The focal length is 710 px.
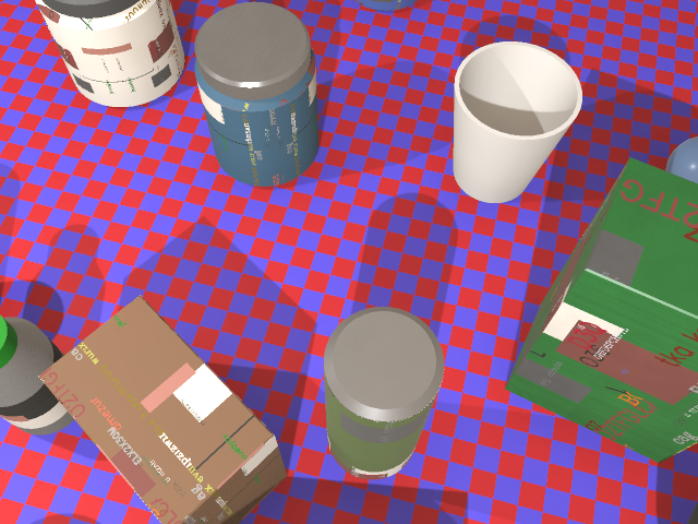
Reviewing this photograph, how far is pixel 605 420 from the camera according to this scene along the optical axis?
16.11 inches

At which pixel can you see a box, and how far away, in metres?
[167,420], 0.334 metres

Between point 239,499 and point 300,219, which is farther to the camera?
point 300,219

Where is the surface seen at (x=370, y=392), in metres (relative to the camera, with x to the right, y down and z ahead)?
(0.009, 0.055, 0.302)

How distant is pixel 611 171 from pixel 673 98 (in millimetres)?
92

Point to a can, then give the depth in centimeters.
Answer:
[380, 389], 30.3 centimeters

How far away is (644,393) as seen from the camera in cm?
36.1

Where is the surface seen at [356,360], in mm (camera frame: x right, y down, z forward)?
(3, 43, 309)

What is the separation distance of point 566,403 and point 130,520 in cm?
25.9

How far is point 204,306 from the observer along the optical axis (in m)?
0.466

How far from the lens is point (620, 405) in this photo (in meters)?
0.385

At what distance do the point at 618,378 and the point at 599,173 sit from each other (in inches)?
8.13

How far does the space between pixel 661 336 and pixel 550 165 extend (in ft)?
0.770

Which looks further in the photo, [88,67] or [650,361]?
[88,67]

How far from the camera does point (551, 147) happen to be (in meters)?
0.447

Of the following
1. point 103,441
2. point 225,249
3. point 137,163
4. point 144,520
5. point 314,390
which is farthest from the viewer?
point 137,163

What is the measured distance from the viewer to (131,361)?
347mm

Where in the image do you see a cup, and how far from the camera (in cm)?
(514, 106), 49.7 cm

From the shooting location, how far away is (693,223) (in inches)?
12.18

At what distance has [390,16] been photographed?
0.590 m
